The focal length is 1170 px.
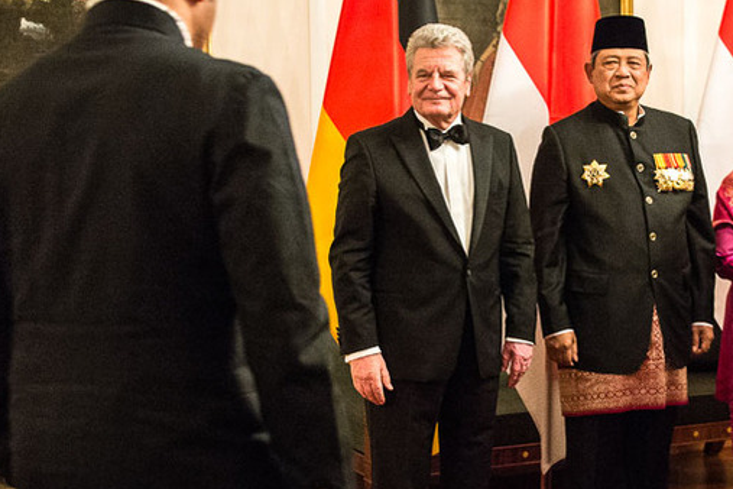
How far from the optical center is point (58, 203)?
1.39 metres

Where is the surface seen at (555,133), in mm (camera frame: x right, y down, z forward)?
(563, -329, 3438)

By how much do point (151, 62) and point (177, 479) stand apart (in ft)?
1.56

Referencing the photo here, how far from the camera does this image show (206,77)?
134 centimetres

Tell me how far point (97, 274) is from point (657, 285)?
7.69 feet

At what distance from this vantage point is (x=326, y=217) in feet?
12.9

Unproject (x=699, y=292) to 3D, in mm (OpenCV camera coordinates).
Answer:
(1021, 148, 3503)

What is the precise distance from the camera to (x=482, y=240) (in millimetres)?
3192

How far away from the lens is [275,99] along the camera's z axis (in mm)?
1347

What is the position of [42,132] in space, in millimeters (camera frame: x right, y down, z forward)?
(-372, -129, 1400)

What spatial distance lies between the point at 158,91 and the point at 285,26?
3.51 metres

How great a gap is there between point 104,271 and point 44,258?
0.31 ft

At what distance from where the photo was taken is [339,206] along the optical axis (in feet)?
10.5

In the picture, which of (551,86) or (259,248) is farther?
(551,86)

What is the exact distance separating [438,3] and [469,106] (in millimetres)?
452

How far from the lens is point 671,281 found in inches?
134

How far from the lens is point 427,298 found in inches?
123

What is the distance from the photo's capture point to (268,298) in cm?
130

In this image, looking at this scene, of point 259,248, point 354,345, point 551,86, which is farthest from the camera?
point 551,86

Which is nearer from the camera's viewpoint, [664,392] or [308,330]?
[308,330]

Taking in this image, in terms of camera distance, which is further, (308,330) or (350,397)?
(350,397)

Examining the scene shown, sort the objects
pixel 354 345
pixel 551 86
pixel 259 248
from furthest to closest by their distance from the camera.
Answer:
pixel 551 86 → pixel 354 345 → pixel 259 248

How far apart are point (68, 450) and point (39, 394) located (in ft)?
0.25
